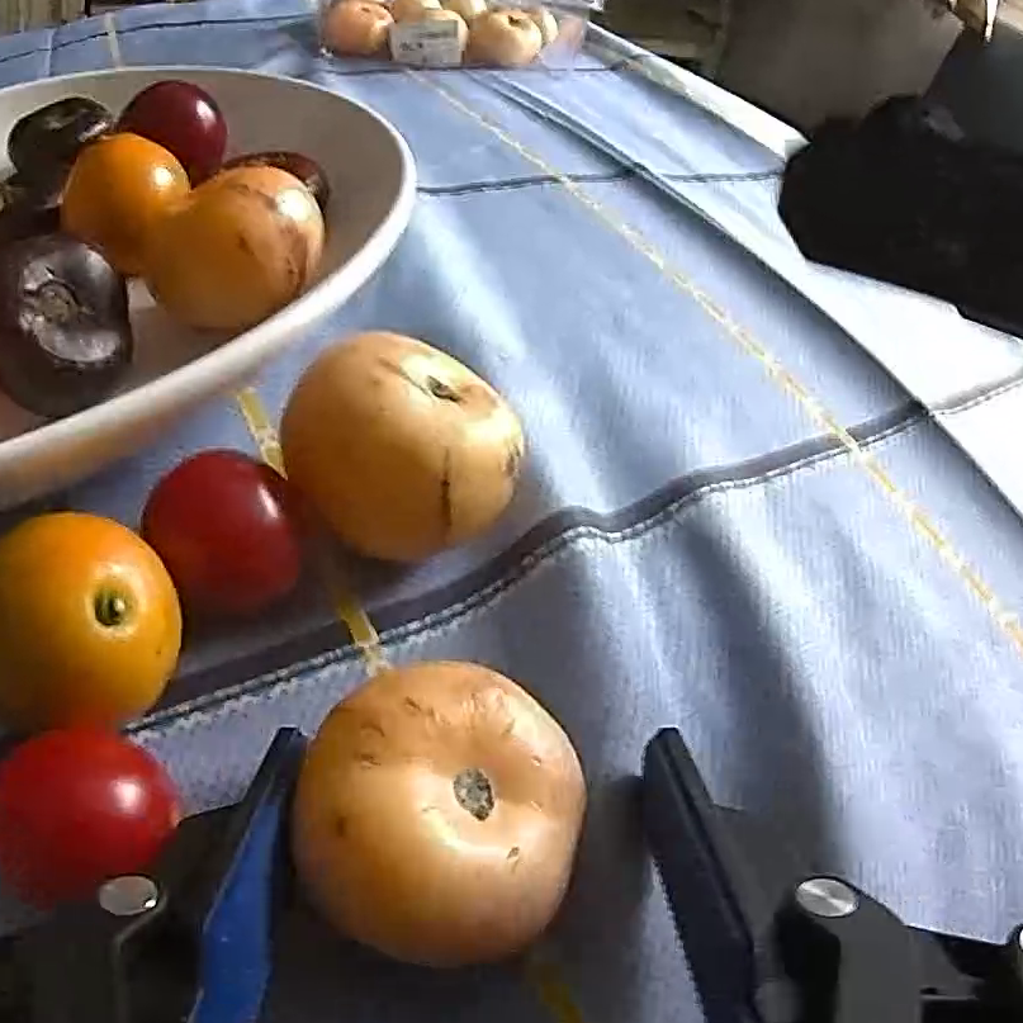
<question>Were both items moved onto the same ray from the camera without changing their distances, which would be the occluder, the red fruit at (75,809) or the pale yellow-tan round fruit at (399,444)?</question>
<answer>the red fruit</answer>
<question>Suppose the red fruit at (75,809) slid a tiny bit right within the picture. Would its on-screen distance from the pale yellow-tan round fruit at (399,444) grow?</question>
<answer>no</answer>
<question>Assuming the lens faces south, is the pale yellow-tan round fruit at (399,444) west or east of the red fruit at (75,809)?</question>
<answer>west</answer>
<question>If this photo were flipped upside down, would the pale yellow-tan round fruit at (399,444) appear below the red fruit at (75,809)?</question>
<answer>yes</answer>
